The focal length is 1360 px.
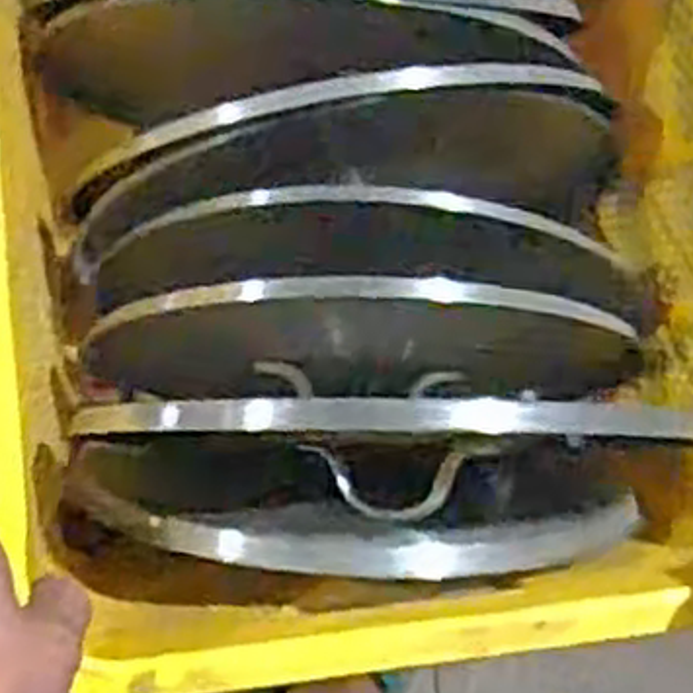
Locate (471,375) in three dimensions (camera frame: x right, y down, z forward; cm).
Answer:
(6.9, 1.5, 76.3)

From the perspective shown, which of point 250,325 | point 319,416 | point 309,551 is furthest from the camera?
point 250,325

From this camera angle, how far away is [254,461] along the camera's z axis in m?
0.718

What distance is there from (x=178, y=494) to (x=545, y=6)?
316mm

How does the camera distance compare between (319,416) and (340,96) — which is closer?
(319,416)

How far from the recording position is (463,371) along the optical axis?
2.501 feet

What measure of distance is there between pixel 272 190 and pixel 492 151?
0.117m

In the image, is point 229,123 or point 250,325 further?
point 250,325

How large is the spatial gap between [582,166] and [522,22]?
0.273 ft

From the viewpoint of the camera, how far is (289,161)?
27.32 inches

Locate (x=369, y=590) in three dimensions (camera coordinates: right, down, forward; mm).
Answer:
(12, 120, 695)

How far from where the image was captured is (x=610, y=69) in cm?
76.2

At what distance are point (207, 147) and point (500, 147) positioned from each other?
15.3 centimetres

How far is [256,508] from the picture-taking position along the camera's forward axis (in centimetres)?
71.6

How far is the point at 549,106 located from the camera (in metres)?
0.697

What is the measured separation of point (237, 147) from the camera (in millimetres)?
685

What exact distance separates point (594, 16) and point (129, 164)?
0.289 m

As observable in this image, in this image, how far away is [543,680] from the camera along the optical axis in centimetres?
127.5

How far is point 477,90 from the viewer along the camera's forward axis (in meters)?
0.695

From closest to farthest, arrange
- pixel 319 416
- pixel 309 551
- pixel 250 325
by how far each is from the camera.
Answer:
1. pixel 319 416
2. pixel 309 551
3. pixel 250 325

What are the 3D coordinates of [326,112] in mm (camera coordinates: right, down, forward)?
(-10, -120, 688)

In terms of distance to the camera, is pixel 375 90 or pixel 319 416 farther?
pixel 375 90
